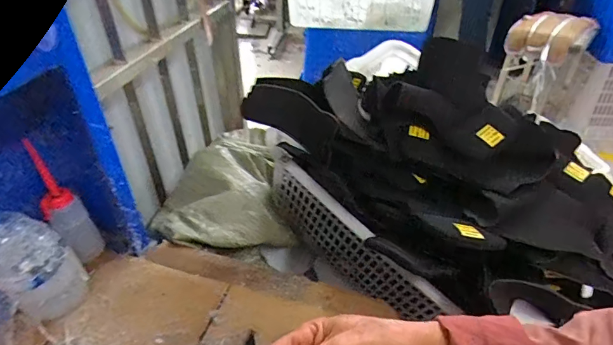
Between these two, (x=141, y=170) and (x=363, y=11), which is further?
(x=363, y=11)

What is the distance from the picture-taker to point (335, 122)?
0.604 meters

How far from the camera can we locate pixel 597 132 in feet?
6.262

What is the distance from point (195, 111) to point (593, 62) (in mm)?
1585

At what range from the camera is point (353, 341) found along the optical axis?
29.7cm

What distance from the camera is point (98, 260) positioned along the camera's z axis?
23.51 inches

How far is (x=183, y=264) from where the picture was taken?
60.2 centimetres

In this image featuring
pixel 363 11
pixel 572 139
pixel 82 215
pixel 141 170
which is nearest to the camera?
pixel 82 215

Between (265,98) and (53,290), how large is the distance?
0.369m

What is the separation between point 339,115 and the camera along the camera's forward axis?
0.622 m

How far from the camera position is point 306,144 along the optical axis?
2.125 feet

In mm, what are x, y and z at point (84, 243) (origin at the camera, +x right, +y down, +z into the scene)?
(-309, 99, 584)

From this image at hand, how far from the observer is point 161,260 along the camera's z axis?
60.2 cm

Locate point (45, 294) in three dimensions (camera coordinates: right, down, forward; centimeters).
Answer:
(-31.3, 14.6, 50.3)

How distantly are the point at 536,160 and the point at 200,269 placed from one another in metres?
0.511

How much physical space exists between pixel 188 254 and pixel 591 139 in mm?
1998

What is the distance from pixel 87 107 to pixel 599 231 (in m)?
0.730

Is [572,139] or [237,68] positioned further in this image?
[237,68]

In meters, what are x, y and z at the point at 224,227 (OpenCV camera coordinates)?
(-0.132, 0.088, 0.675)

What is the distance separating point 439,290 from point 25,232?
0.507 meters

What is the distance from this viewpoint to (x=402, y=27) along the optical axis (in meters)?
2.124

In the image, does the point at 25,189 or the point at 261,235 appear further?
the point at 261,235

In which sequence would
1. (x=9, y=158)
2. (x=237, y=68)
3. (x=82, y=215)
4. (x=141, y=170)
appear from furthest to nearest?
1. (x=237, y=68)
2. (x=141, y=170)
3. (x=82, y=215)
4. (x=9, y=158)
